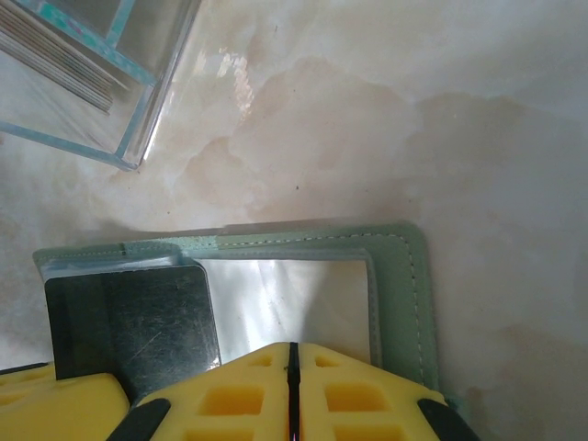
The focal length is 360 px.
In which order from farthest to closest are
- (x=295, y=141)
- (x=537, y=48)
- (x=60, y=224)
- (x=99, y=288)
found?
(x=60, y=224), (x=99, y=288), (x=295, y=141), (x=537, y=48)

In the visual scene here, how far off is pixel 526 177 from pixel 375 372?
0.048 m

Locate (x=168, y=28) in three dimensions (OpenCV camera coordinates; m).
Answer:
(-0.035, -0.055, 0.101)

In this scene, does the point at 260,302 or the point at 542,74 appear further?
the point at 260,302

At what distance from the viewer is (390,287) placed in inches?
3.32

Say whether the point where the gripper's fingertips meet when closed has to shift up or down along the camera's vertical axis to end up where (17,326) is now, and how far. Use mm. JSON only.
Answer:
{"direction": "down", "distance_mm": 22}

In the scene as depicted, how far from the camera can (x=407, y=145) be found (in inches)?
3.04

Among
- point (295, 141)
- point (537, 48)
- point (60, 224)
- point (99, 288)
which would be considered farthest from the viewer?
point (60, 224)

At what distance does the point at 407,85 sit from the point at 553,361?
0.207ft

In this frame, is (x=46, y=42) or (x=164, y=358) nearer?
(x=46, y=42)

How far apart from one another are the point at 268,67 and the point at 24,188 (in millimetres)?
142

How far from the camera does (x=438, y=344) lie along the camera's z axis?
82mm

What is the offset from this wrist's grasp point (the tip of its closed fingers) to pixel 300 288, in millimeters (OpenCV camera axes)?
(1, -18, 3)

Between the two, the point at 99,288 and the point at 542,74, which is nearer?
the point at 542,74

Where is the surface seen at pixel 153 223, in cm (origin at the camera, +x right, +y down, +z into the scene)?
(-4.8, 0.0, 12.4)

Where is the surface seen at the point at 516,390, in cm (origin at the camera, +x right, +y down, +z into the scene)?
(4.7, 3.5, 7.6)

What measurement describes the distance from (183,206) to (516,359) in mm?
97

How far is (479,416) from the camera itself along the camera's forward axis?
0.081m

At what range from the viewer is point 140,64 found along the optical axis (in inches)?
3.91

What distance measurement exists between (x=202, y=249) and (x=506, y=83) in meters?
0.089

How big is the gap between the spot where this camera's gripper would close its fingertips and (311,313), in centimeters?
1.3

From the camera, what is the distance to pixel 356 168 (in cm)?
8.4

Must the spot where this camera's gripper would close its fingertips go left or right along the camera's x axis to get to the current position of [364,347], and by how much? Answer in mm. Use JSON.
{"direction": "right", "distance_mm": 17}

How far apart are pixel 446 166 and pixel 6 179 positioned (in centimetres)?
19.6

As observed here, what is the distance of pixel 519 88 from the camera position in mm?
65

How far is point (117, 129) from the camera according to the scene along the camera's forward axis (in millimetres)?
122

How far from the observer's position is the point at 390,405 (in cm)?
6.2
